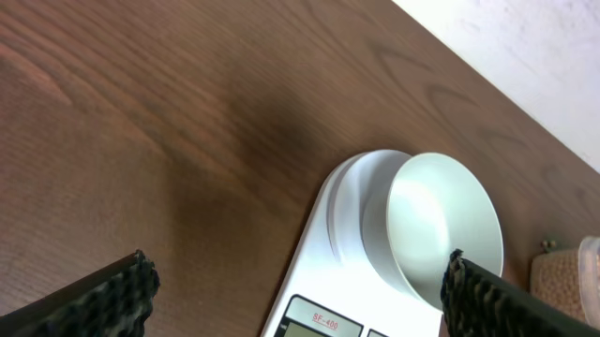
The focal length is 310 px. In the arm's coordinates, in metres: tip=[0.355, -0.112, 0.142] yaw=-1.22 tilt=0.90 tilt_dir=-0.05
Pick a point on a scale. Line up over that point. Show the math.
Scale: pixel (336, 300)
Spot straight below the gripper: (208, 277)
Gap right in the picture ≈ 0.094 m
Gap up in the picture ≈ -0.015 m
Picture right, in the arm's axes = (cos(yaw), sin(yaw)) = (cos(-1.22), sin(-1.22)) = (0.344, -0.939)
Picture up, in the arm's axes = (-sin(yaw), cos(yaw)) = (0.939, 0.344)
Move = gap right × picture right + gap up × picture up = 0.094 × (0.344, -0.939) + (-0.015) × (0.939, 0.344) = (0.018, -0.093) m
New position = tip + move = (0.355, -0.112) + (0.018, -0.093) = (0.373, -0.205) m
Distance to move = √(0.018² + (-0.093)²) = 0.095 m
Already lined up (within 0.02 m)? 0.095 ≥ 0.02, so no
